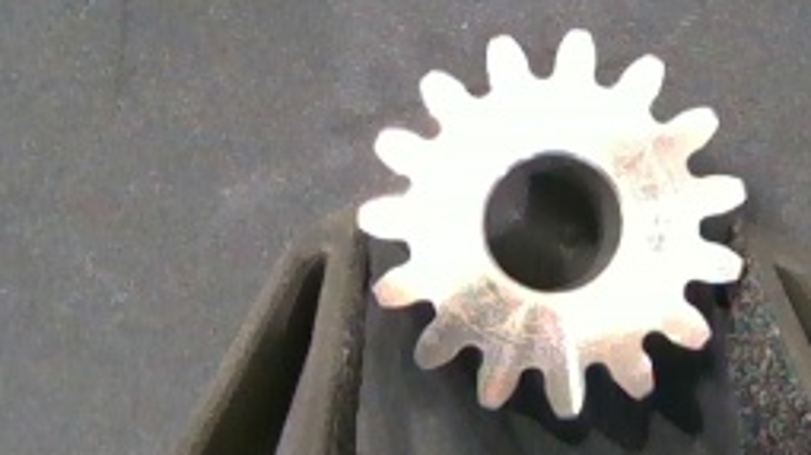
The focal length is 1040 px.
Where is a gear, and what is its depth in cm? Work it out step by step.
Position in the image: (558, 125)
Edges: (502, 36), (593, 364)
Size in pixels = sqrt((593 - 502)^2 + (364 - 36)^2) = 340 px
Physical size: about 3.9 cm
Distance from the camera = focal length * physical size / size in pixels = 1040 * 3.9 / 340 = 11.9 cm
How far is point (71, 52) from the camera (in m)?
0.138
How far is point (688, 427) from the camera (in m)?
0.139
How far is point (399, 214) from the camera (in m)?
0.118
